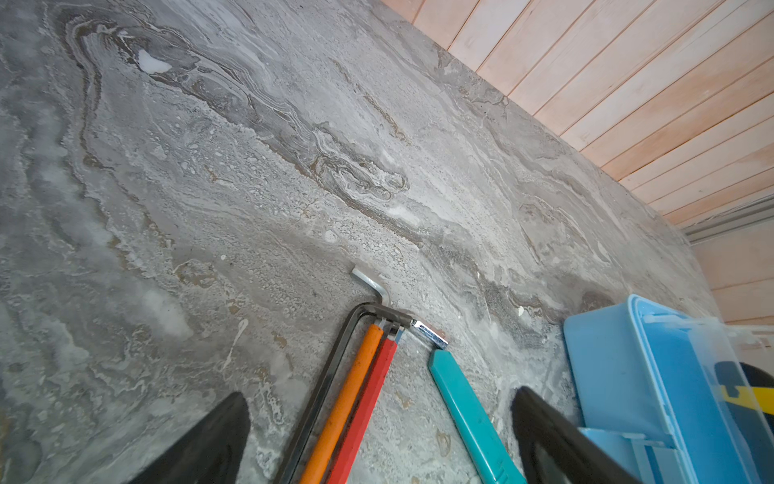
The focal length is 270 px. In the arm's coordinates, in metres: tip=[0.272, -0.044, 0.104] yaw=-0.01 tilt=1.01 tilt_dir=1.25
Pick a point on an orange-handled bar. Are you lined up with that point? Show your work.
Orange-handled bar: pixel (342, 407)
Where the gripper would land if lowered straight down: (311, 403)
Error right in the image ~ 0.018 m
Error up in the image ~ -0.003 m
Image right, in the arm's axes = (cos(yaw), sin(yaw)) = (cos(-0.01), sin(-0.01)) = (1.000, -0.010)
Image up, in the arm's axes = (-sin(yaw), cos(yaw)) = (0.010, 1.000)
Move = error right * image right + error up * image up = 0.018 * (1.000, -0.010) + (-0.003) * (0.010, 1.000) = (0.018, -0.003) m
Goal = tip + move = (0.272, -0.044) + (0.018, -0.003) = (0.290, -0.047) m
Distance to move = sqrt(0.018**2 + (-0.003)**2) = 0.018 m
Lined up (within 0.02 m)? 0.018 < 0.02, so yes
